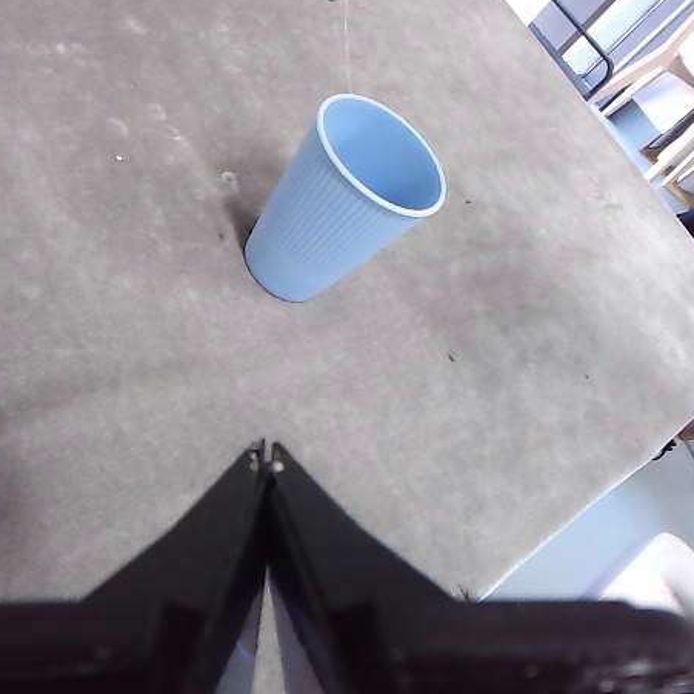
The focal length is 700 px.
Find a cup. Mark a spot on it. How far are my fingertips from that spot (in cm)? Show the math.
Where the fingertips would meet: pixel (265, 466), depth ≈ 13.3 cm
Cup: pixel (343, 223), depth ≈ 35.7 cm
Ahead = object depth - fingertip depth = 35.7 - 13.3 = 22.4 cm
Right of the fingertips ≈ 4.0 cm
Down from the fingertips ≈ -7.9 cm
Distance = sqrt(ahead^2 + right^2 + down^2) = sqrt(22.4^2 + 4.0^2 + (-7.9)^2) = 24.1 cm
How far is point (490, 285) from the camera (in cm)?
55.4
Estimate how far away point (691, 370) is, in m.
0.647
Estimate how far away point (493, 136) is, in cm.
69.7
